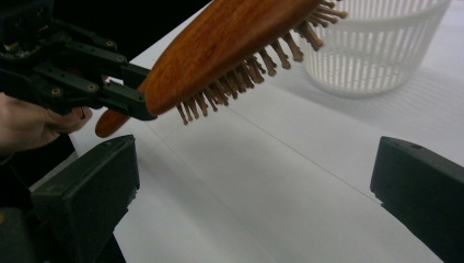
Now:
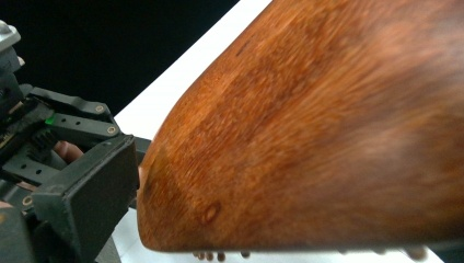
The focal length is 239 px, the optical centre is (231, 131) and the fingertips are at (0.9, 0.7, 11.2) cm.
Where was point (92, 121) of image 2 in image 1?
[104, 50]
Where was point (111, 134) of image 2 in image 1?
[119, 61]
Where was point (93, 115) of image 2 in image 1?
[104, 47]
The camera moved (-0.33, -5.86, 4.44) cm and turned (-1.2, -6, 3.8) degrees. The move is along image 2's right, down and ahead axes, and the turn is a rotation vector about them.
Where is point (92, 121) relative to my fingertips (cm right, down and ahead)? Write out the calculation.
Match in image 1: (104, 50)
Lens distortion: small
Without the rotation = (104, 50) rotated by (1.2, 6, -3.8) degrees = (129, 56)
Shift in y = 56 − 121 = -65 px
Pixels from centre = 56 − 131 = -75 px
Depth = (focal length × move down − pixels from centre × move ahead) / shift = (239 × (-5.86) − (-75) × 4.44) / (-65) = (-1400.54 − (-333)) / (-65) = -1067.54 / (-65) = 16.4 cm
Right of the camera = (x − centre x) × depth / focal length = (92 − 231) × 16.4 / 239 = -9.5 cm
Down from the camera = (y − centre y) × depth / focal length = (121 − 131) × 16.4 / 239 = -0.7 cm
Offset = (right, down, depth) − fingertips = (-9.5, -0.7, 16.4) − (0.9, 0.7, 11.2) = (-10.4, -1.4, 5.2) cm
Between the fingers? no
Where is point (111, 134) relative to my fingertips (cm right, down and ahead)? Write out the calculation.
Match in image 1: (119, 61)
Lens distortion: small
Without the rotation = (119, 61) rotated by (1.2, 6, -3.8) degrees = (143, 65)
Shift in y = 65 − 134 = -69 px
Pixels from centre = 65 − 131 = -66 px
Depth = (focal length × move down − pixels from centre × move ahead) / shift = (239 × (-5.86) − (-66) × 4.44) / (-69) = (-1400.54 − (-293.04)) / (-69) = -1107.5 / (-69) = 16.1 cm
Right of the camera = (x − centre x) × depth / focal length = (111 − 231) × 16.1 / 239 = -8.1 cm
Down from the camera = (y − centre y) × depth / focal length = (134 − 131) × 16.1 / 239 = 0.2 cm
Offset = (right, down, depth) − fingertips = (-8.1, 0.2, 16.1) − (0.9, 0.7, 11.2) = (-9.0, -0.5, 4.9) cm
Between the fingers? no
